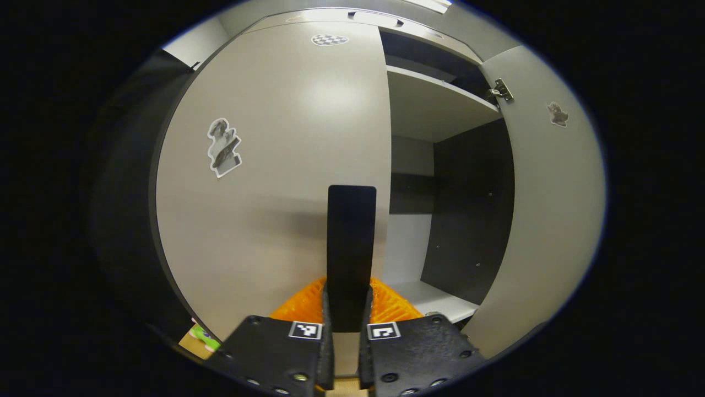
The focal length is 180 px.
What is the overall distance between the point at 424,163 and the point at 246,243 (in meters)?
0.449

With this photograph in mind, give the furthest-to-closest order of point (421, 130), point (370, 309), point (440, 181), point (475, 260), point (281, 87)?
1. point (440, 181)
2. point (421, 130)
3. point (475, 260)
4. point (281, 87)
5. point (370, 309)

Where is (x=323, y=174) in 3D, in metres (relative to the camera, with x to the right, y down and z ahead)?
(-0.022, -0.024, 0.134)

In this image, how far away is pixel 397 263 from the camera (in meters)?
0.455

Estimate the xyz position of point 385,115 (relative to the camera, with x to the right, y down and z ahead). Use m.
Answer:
(0.031, -0.088, 0.140)

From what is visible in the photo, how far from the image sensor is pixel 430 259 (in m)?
0.430

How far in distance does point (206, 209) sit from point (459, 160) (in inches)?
17.45

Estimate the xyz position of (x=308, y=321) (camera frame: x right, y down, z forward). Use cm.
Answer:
(-2.3, 7.4, 7.3)

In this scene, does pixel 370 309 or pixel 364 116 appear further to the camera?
pixel 364 116

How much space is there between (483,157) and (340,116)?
29.3 centimetres

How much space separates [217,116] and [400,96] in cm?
24.2

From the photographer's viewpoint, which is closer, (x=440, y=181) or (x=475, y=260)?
(x=475, y=260)

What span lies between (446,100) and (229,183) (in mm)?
306

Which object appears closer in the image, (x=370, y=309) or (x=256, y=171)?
(x=370, y=309)

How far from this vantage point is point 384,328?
60 mm

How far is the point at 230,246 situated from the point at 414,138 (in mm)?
448

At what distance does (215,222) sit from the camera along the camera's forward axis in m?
0.120

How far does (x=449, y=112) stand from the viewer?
23.8cm

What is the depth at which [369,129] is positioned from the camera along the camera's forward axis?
0.139 metres

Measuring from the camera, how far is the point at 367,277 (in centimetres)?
10.9

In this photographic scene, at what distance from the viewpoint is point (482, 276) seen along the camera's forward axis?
24.2cm

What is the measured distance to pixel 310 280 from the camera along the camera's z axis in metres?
0.136

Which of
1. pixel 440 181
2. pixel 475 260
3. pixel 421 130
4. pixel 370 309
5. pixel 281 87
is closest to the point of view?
pixel 370 309
